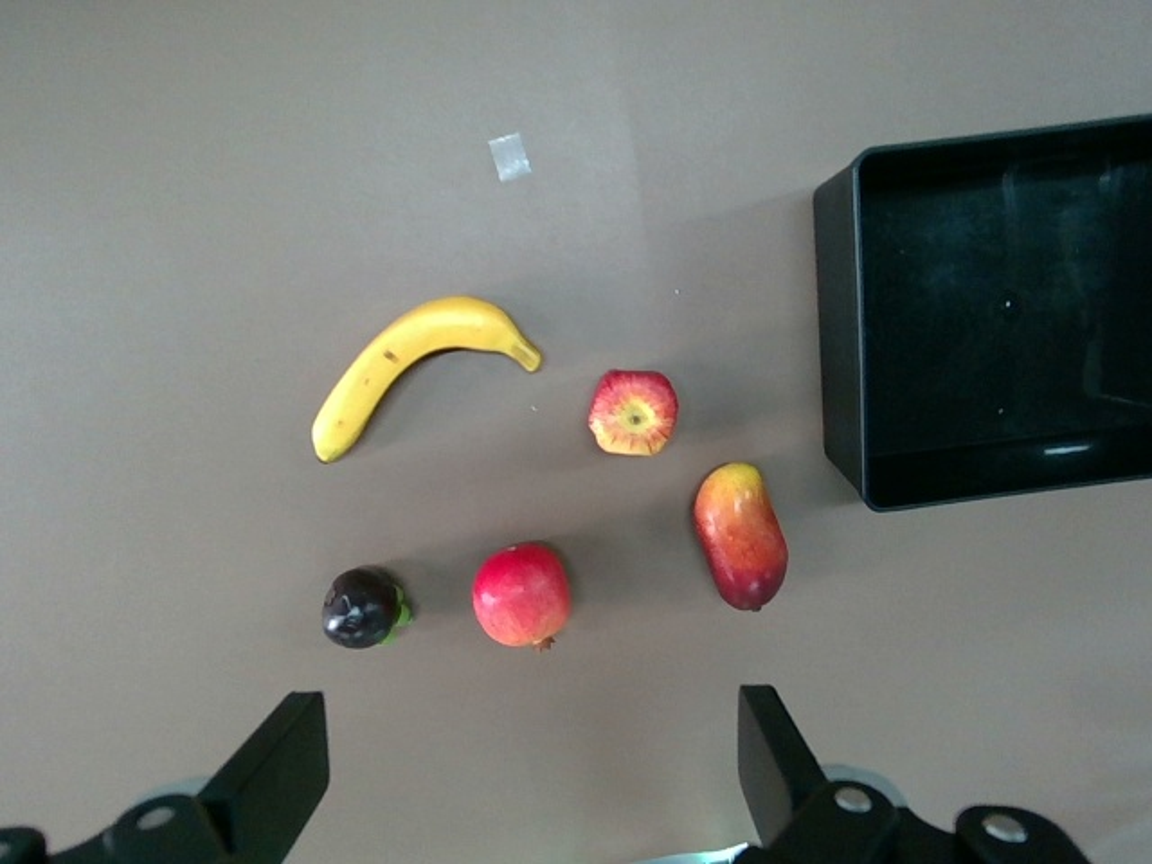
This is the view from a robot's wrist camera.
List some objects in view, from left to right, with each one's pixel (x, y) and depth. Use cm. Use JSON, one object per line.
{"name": "yellow banana", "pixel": [445, 323], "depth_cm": 51.0}
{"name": "red apple", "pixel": [521, 594], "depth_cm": 53.1}
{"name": "red apple", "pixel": [632, 413], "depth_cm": 50.3}
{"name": "red apple", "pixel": [737, 524], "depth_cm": 53.8}
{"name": "black plastic bin", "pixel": [985, 301], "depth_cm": 55.1}

